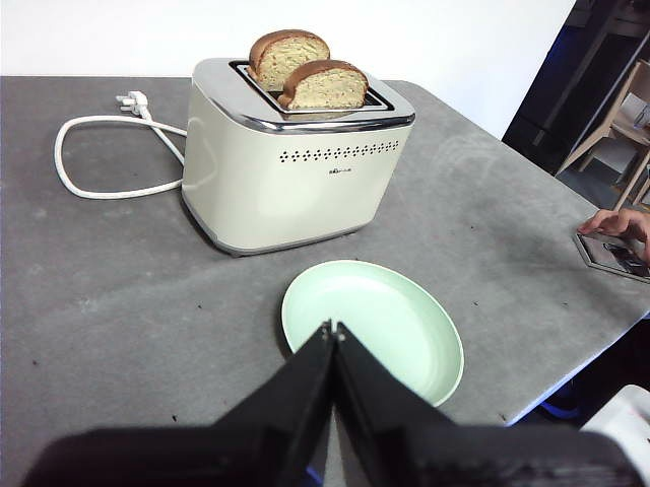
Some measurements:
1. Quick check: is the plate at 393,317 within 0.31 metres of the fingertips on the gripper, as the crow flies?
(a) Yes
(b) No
b
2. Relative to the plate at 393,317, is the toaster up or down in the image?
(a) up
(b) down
a
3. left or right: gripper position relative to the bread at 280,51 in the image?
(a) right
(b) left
a
